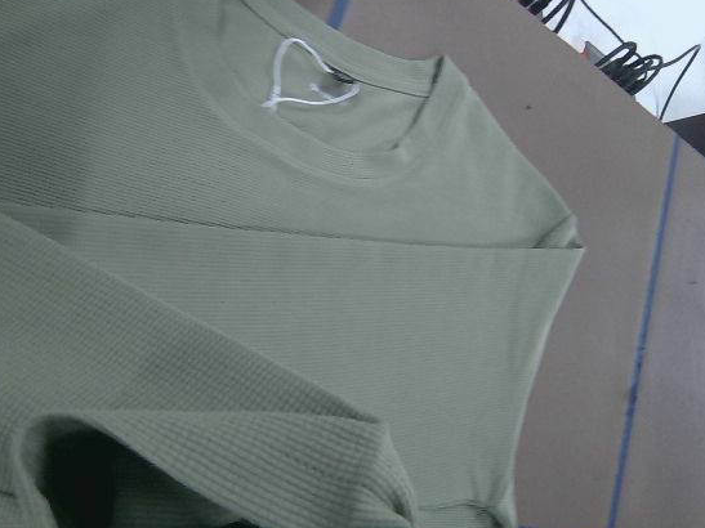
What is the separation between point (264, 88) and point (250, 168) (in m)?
0.050

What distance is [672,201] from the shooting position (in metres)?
0.604

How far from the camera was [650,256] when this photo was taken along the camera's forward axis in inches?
22.77

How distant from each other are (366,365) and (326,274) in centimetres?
6.5

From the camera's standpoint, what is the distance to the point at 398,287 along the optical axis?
405 mm

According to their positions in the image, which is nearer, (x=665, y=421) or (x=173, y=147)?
(x=173, y=147)

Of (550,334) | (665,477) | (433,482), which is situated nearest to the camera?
(433,482)

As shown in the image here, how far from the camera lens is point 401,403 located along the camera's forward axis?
401mm

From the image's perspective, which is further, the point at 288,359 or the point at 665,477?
the point at 665,477

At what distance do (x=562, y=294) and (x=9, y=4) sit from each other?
41.7cm

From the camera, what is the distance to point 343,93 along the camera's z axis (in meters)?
0.389

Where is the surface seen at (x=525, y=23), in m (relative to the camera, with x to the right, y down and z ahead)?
(0.143, -0.199, 0.490)

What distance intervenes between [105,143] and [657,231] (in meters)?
0.513

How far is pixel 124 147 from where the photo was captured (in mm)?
312

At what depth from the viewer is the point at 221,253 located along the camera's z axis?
0.338 meters

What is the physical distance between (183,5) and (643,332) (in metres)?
0.487

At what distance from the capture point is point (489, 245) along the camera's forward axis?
0.457 m

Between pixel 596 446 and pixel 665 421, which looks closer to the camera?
pixel 596 446

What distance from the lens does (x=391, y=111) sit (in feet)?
1.344

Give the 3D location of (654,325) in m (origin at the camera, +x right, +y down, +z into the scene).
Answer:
(0.293, 0.060, 0.578)

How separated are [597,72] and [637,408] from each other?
31.4 centimetres

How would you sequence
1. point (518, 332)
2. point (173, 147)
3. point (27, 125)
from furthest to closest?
point (518, 332)
point (173, 147)
point (27, 125)

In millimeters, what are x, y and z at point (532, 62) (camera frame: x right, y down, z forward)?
(151, -168, 495)
